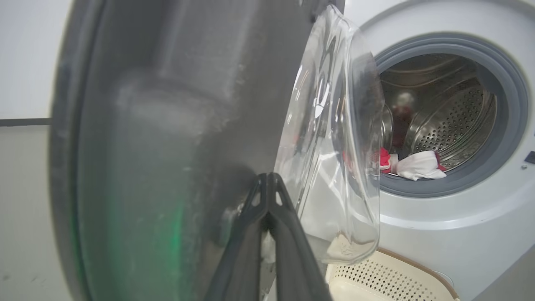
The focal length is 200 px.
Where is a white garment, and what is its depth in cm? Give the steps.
Pixel: (416, 167)
Opposite edges: (418, 152), (421, 178)
Size in the image = √((421 - 418)² + (178 - 152)²) = 26 px
Physical size ≈ 6.3 cm
Depth = focal length × physical size / size in the image = 200 × 6.3 / 26 = 48.5 cm
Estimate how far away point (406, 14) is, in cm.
36.0
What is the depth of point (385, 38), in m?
0.387
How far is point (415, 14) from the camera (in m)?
0.354
